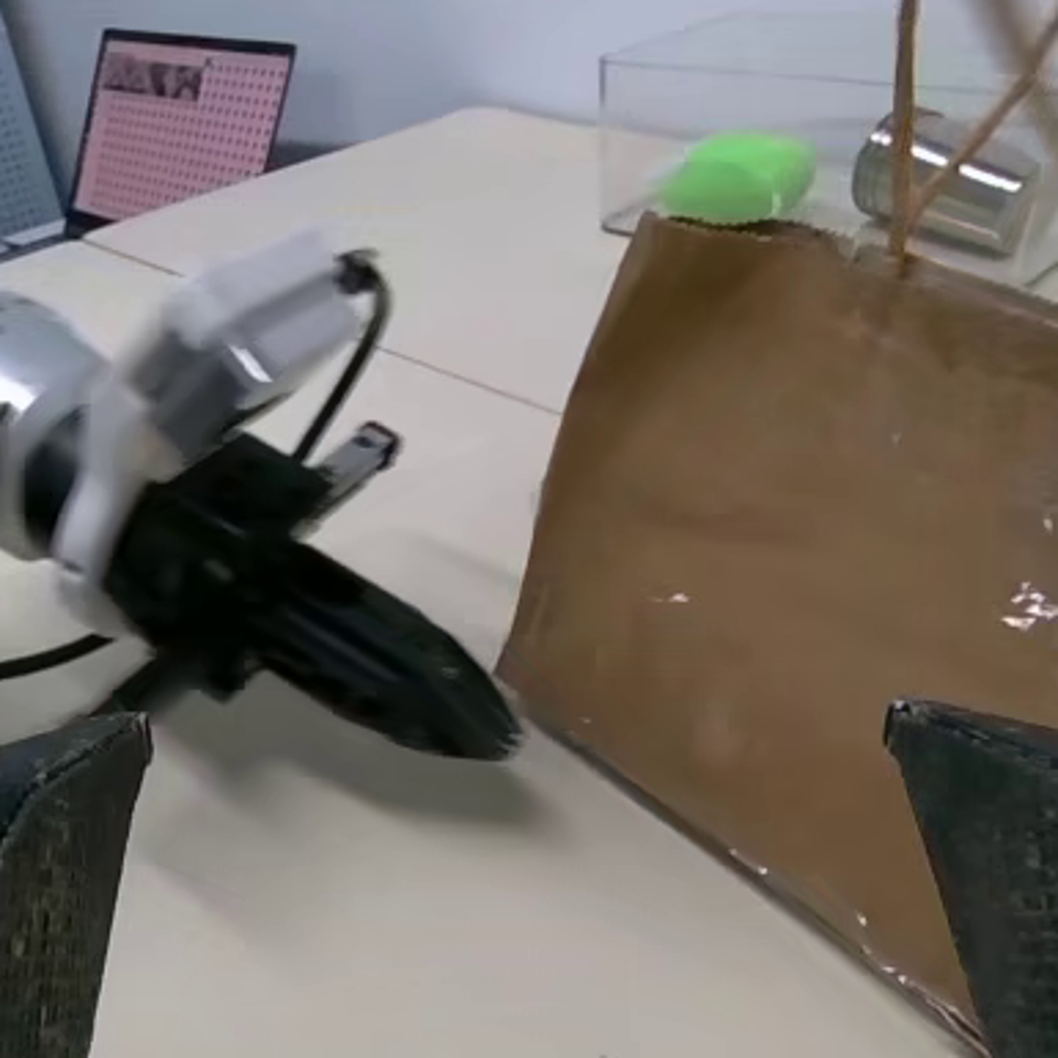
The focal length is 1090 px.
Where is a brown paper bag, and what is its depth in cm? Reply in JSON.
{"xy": [856, 482], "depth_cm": 24.1}
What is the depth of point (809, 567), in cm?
25.0
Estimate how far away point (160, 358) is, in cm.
22.7
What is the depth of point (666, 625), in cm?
27.4
